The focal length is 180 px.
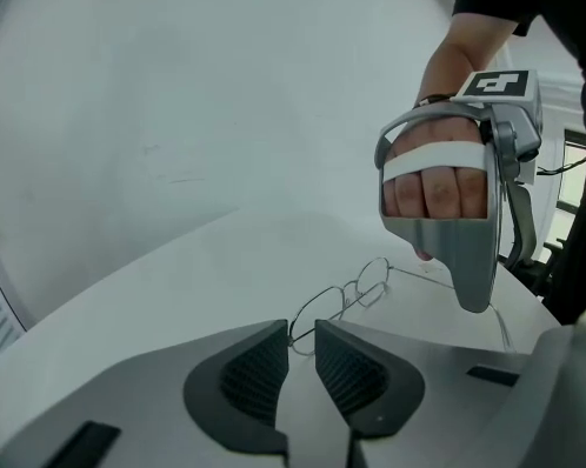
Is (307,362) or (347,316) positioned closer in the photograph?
(307,362)

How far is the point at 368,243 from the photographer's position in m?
0.284

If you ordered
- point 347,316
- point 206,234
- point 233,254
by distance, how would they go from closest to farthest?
1. point 347,316
2. point 233,254
3. point 206,234

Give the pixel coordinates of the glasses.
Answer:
(346,300)

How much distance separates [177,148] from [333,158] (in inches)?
20.64

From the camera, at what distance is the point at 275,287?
0.193 meters

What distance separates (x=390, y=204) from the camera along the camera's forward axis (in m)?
0.121

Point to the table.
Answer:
(144,286)

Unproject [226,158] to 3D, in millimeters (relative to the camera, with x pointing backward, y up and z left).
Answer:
(-493, 225, 200)

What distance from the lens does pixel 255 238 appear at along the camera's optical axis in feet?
1.056

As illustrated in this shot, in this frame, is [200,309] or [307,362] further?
[200,309]

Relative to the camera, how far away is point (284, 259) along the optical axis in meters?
0.251

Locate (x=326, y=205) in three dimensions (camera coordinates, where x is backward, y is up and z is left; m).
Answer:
(-0.687, 0.115, -0.132)

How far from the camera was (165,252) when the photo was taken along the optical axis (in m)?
0.273

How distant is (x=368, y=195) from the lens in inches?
30.07

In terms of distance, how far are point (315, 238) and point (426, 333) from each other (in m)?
0.224

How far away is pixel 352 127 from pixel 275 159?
34.8cm

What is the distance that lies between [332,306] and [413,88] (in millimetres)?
1175

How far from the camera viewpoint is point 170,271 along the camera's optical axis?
22.2cm
